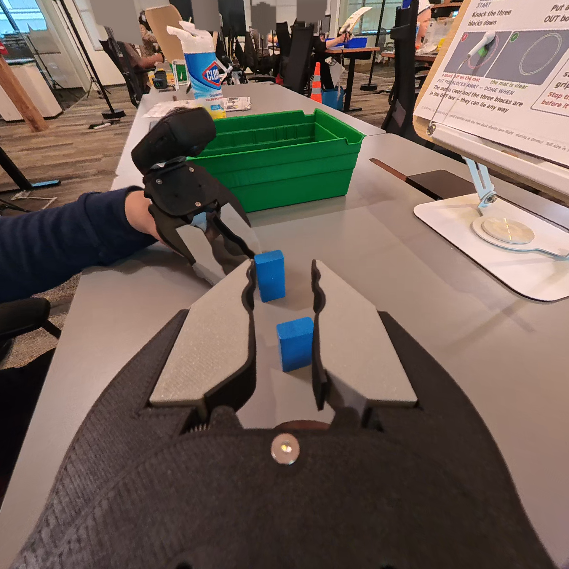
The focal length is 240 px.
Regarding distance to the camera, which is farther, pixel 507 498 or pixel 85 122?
pixel 85 122

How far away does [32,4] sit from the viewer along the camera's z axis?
161.68 inches

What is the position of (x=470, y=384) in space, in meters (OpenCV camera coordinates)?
(0.165, 0.089, 0.212)

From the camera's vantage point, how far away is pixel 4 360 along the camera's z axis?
107.9cm

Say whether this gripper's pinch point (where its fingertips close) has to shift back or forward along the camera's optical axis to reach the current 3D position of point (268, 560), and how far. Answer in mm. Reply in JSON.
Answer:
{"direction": "back", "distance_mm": 116}

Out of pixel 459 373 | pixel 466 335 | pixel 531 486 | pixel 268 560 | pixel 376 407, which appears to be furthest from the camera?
pixel 466 335

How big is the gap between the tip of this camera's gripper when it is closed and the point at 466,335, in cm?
21.9

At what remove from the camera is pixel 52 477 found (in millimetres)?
176

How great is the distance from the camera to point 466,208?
0.404 metres

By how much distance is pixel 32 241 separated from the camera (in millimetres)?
306

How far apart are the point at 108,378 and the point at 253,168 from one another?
322 millimetres

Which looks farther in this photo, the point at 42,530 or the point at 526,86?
the point at 526,86

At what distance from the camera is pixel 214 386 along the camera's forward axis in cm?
6.6

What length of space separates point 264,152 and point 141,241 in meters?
0.216

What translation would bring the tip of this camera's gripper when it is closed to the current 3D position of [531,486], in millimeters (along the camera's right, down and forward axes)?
(171, 153, 12)

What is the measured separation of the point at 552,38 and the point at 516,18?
51 millimetres

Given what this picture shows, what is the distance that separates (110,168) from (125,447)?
3440mm

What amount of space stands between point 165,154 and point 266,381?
22.3cm

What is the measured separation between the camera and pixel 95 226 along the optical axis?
311 millimetres

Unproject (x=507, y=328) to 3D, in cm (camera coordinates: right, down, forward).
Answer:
(23.2, 4.6, 24.9)

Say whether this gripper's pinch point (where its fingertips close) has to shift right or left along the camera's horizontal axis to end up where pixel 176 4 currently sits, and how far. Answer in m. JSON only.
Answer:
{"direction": "left", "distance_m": 2.201}

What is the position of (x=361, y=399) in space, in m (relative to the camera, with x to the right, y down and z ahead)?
(0.020, 0.031, 0.063)

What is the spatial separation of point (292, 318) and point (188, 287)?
142 millimetres

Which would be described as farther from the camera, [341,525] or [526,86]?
[526,86]

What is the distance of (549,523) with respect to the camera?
152 mm

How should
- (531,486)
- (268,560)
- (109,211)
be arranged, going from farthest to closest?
(109,211), (531,486), (268,560)

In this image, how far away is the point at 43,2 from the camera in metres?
4.110
